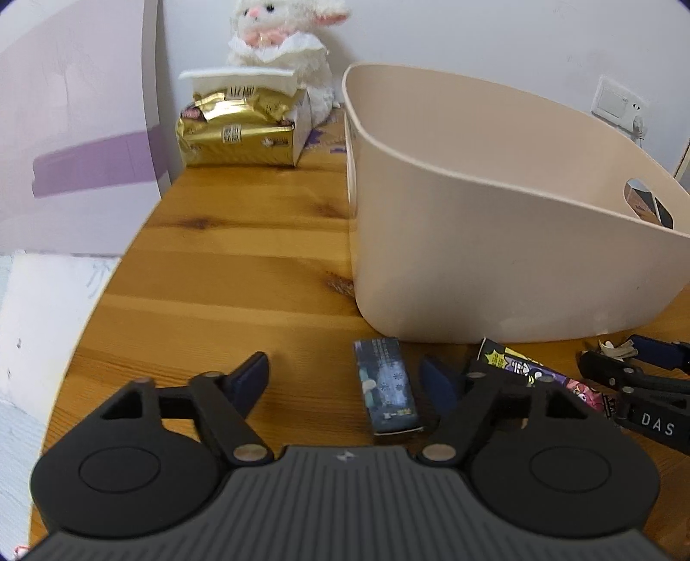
Which lies at the greater depth: the white plush lamb or the beige plastic bin?
(A) the white plush lamb
(B) the beige plastic bin
A
Which is nearer to us in this shot, the gold tissue pack or the small dark blue box?
(A) the gold tissue pack
(B) the small dark blue box
B
Not the length, the width: how wide is the small dark blue box?
(A) 1 cm
(B) 2 cm
B
Please determine how far apart the gold tissue pack located at column 242, row 130 and the white plush lamb located at column 280, row 48 are.
(A) 3 cm
(B) 13 cm
(C) 27 cm
(D) 6 cm
B
